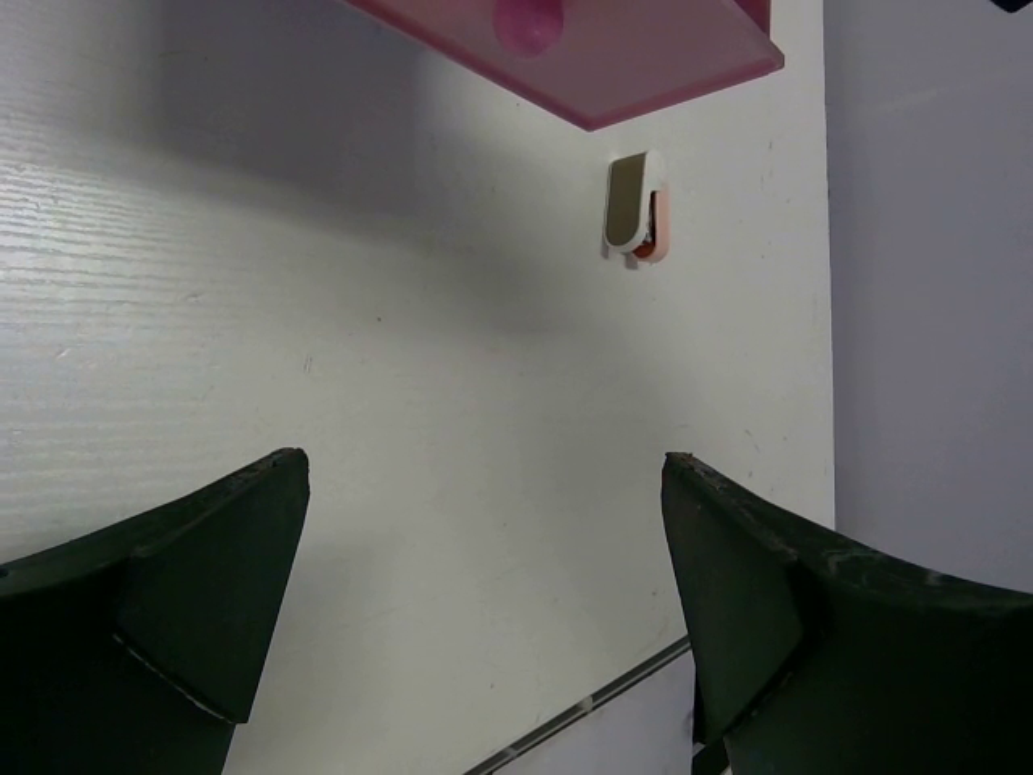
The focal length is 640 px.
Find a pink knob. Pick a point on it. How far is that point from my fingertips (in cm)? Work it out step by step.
Where the fingertips would meet: at (481, 465), depth ≈ 14.9 cm
Pink knob: at (528, 25), depth ≈ 16.8 cm
Forward = object depth − fingertip depth = 16.8 − 14.9 = 1.9 cm
Right of the fingertips ≈ 1.2 cm
Down from the fingertips ≈ -11.5 cm
Straight-line distance = √(forward² + right² + down²) = √(1.9² + 1.2² + (-11.5)²) = 11.7 cm
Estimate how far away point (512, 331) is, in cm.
33.7
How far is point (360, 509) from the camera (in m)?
0.269
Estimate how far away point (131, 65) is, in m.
0.206
